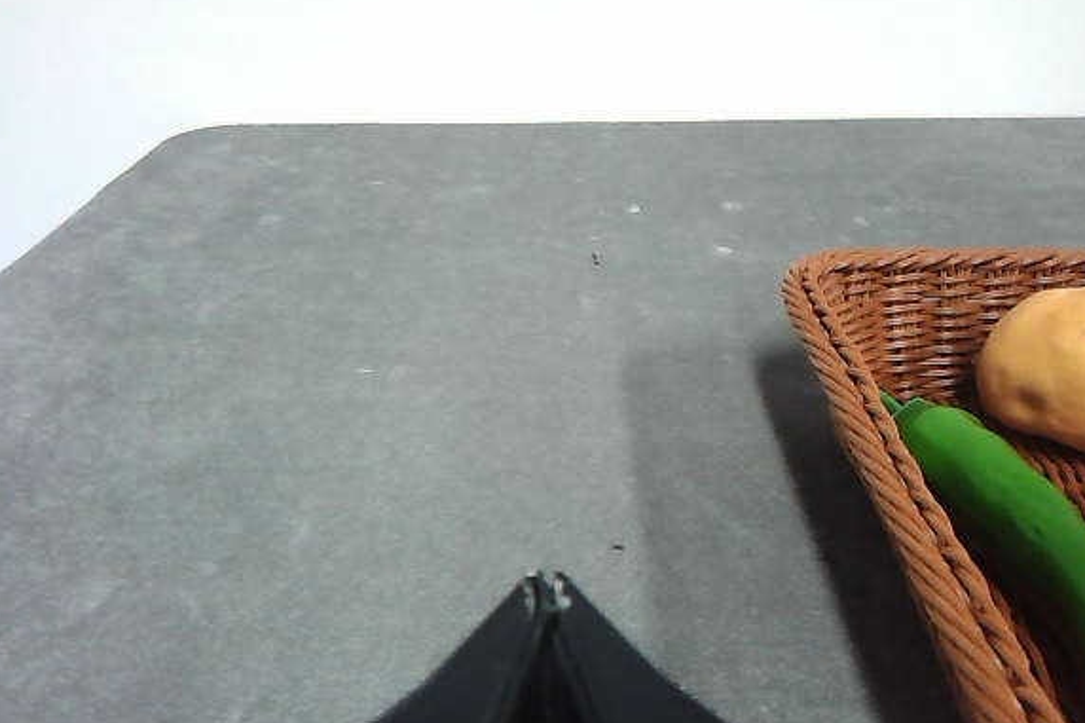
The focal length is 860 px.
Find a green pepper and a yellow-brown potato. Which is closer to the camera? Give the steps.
Green pepper: at (1010, 513), depth ≈ 26.0 cm
Yellow-brown potato: at (1059, 359), depth ≈ 30.4 cm
Compare the depths: 26.0 < 30.4
Answer: green pepper
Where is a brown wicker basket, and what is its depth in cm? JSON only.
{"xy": [896, 321], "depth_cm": 35.8}
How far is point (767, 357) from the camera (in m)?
0.406
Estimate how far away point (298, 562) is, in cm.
29.7
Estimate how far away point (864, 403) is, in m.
0.265
